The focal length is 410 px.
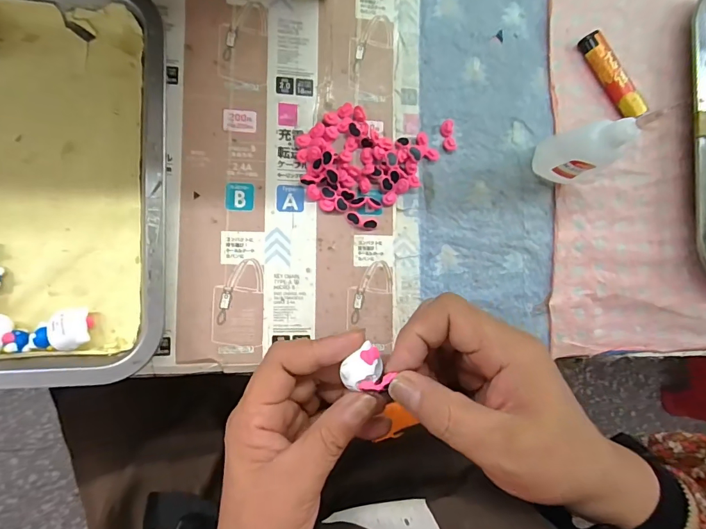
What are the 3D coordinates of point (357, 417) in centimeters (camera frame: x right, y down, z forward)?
(0.2, 8.6, 22.8)

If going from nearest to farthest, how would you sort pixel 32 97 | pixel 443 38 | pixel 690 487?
1. pixel 690 487
2. pixel 32 97
3. pixel 443 38

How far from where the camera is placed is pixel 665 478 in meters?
0.228

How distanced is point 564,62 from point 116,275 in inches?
15.20

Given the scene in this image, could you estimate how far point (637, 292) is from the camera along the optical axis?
34.8 centimetres

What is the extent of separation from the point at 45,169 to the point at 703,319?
53.1cm

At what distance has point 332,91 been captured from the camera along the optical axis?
0.310m

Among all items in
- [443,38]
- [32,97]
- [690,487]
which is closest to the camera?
[690,487]

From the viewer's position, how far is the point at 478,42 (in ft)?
1.083

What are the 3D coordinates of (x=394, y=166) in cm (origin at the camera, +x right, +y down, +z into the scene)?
(3.2, -7.4, 30.6)

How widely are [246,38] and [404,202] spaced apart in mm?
168

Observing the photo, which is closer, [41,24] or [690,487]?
[690,487]

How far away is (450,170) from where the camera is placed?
1.058 feet

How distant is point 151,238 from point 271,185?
89 mm

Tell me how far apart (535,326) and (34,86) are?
1.322ft

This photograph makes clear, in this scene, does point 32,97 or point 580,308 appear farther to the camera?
point 580,308

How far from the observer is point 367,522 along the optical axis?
0.242m

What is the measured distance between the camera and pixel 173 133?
0.291 metres

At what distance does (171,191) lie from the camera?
28.7 cm

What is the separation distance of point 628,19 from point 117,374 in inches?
19.33

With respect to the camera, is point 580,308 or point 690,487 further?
point 580,308

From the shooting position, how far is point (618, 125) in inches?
10.25

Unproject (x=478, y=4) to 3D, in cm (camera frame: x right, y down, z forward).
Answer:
(10.1, -20.9, 32.9)
